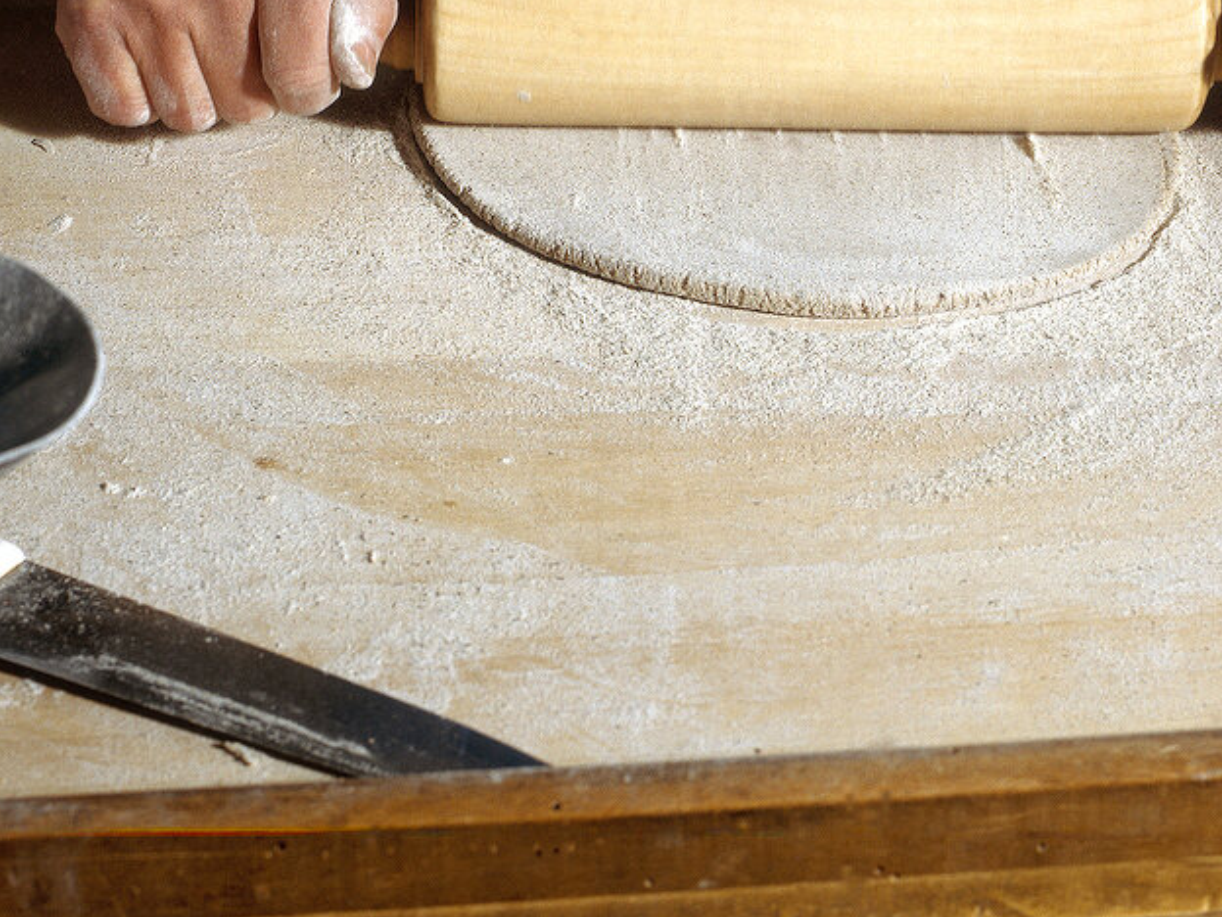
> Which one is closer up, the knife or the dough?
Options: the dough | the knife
the knife
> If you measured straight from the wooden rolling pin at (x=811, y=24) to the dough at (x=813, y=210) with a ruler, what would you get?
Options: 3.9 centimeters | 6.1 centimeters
6.1 centimeters
